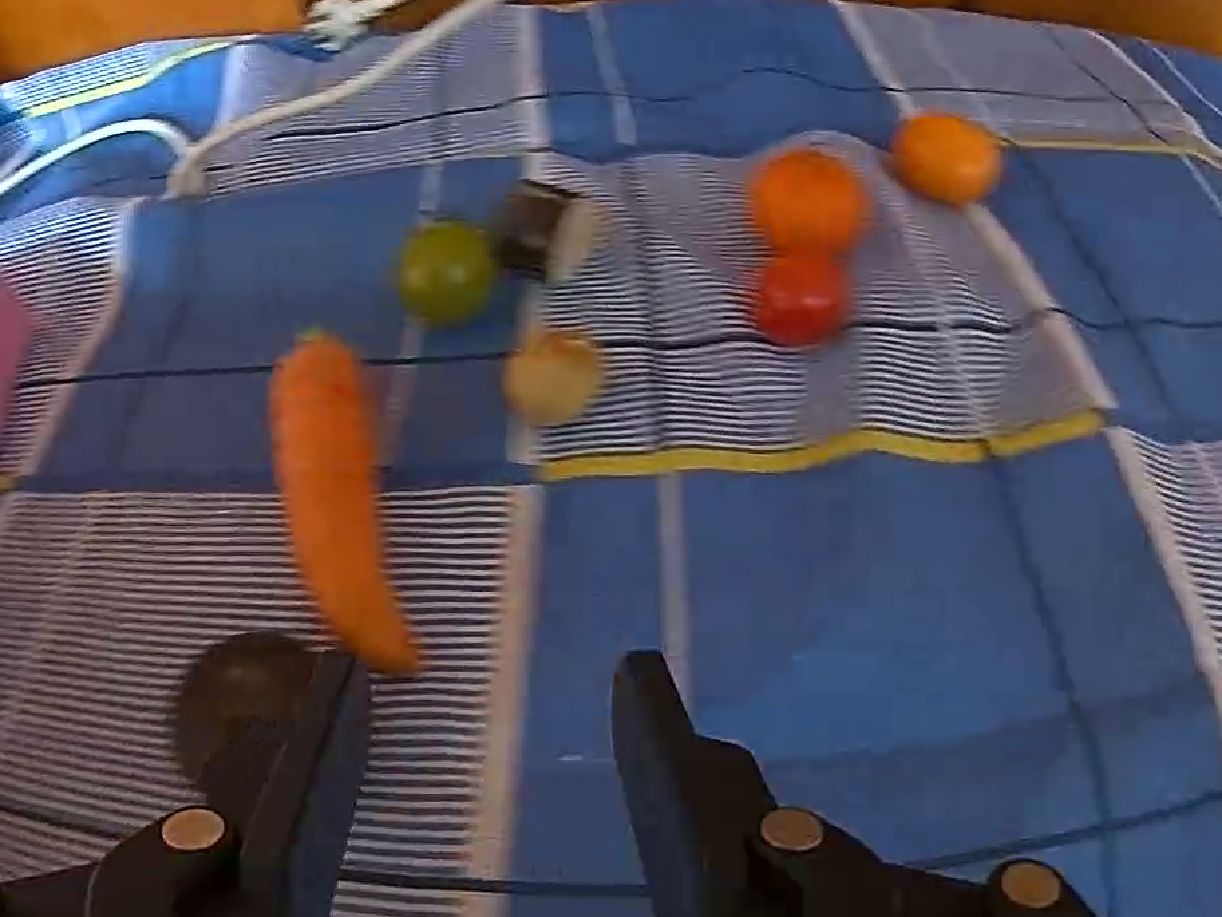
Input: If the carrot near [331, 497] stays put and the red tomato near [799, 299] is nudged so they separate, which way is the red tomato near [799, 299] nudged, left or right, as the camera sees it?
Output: Right
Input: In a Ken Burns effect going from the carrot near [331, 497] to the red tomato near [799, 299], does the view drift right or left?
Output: Right
